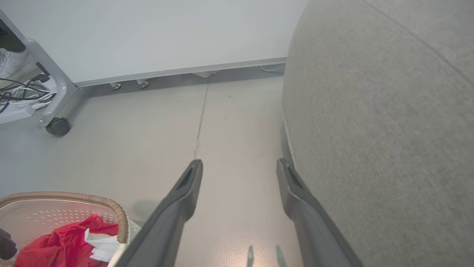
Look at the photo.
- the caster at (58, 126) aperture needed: 6 centimetres
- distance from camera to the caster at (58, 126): 54 centimetres
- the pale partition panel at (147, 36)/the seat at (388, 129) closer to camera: The seat
